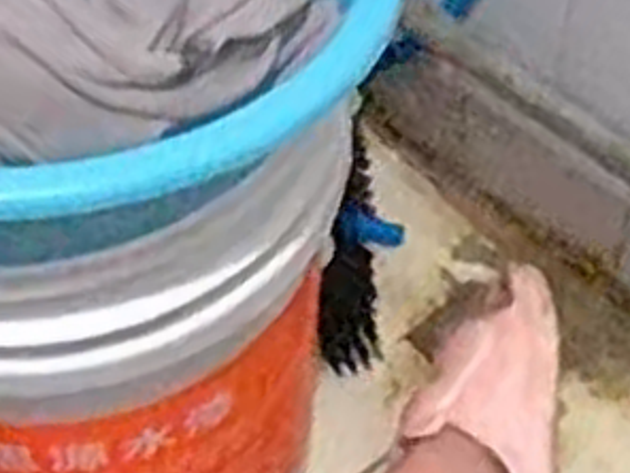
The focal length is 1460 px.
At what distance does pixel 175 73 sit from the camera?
0.541 meters

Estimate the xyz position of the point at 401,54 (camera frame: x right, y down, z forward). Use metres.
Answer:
(0.057, -0.122, 0.994)

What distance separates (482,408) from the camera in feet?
2.899

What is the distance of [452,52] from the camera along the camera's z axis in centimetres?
97.6

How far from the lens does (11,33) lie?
0.522 m

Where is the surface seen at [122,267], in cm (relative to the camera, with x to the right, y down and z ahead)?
(-8.2, 1.3, 61.6)

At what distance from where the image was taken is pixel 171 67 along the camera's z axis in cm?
54.0

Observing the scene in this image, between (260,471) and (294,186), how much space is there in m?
0.243

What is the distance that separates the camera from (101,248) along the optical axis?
596 millimetres

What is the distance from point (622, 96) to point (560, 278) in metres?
0.153

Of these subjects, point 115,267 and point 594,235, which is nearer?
point 115,267

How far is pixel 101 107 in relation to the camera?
0.547 m

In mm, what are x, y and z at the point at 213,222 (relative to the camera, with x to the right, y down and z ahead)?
(-44, -6, 630)

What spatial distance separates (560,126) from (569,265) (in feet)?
0.334

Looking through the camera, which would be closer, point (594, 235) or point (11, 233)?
point (11, 233)

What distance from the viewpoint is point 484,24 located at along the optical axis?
95.4 cm

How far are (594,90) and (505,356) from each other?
0.176 meters

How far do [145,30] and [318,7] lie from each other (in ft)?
0.339

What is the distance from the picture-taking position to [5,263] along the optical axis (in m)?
0.588

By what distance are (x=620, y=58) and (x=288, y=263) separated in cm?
31.3
